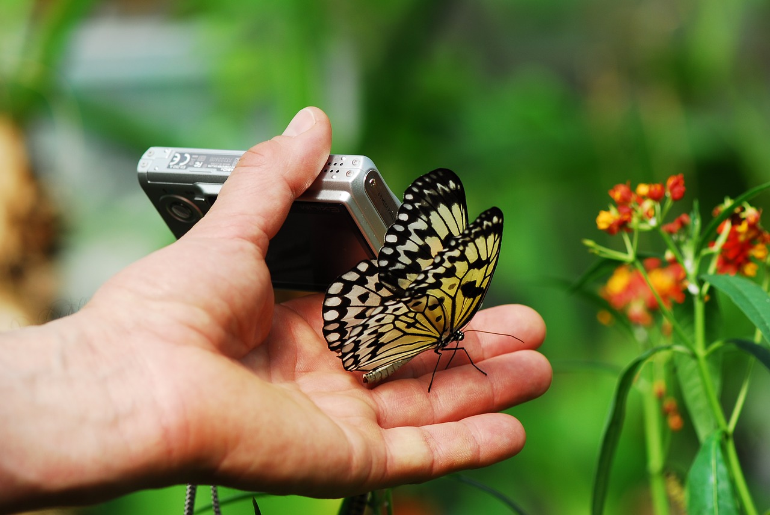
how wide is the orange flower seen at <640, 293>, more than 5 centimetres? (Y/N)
N.
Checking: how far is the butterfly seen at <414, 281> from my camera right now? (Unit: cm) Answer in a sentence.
From where the picture was taken, the butterfly seen at <414, 281> is about 26.9 centimetres away.
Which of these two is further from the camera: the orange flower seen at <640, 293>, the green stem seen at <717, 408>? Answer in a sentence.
Of the orange flower seen at <640, 293> and the green stem seen at <717, 408>, the more remote from the camera is the orange flower.
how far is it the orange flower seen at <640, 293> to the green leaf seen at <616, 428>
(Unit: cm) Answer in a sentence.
Between the orange flower seen at <640, 293> and the green leaf seen at <616, 428>, the distance is 6.6 centimetres.
